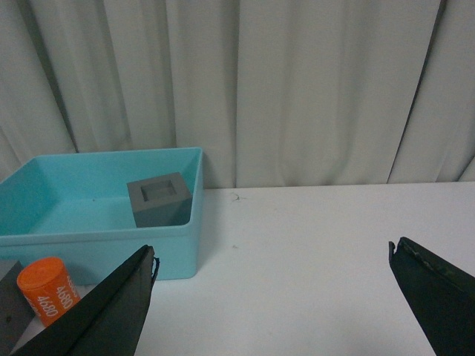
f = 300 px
Question: Looking at the image, how far left or right of the fingertips is the orange cylinder? Use cm.
Answer: left by 21.7 cm

Question: If we only count the gripper's forward direction, how far is the orange cylinder from the fingertips? Use cm.
Answer: 14.3 cm

Question: From the hand camera, give the orange cylinder's vertical offset from the gripper centerline. Use cm.
Answer: down by 18.5 cm

